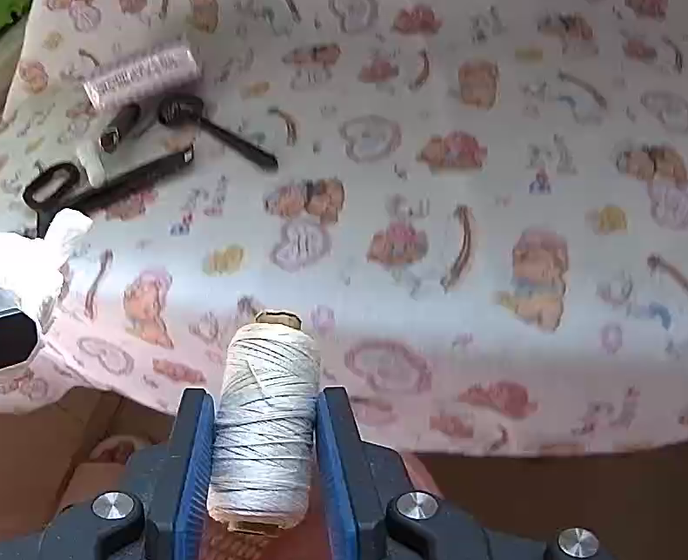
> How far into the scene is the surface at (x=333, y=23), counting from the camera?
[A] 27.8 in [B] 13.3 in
[B] 13.3 in
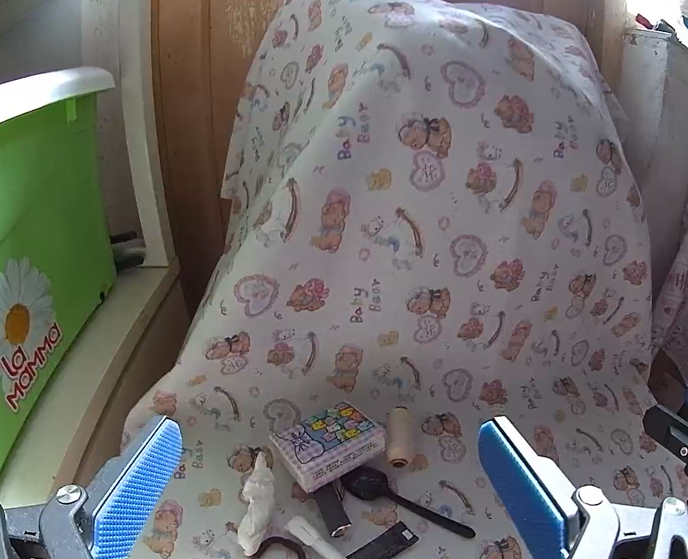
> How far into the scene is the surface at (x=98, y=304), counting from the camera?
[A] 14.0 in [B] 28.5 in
[A] 14.0 in
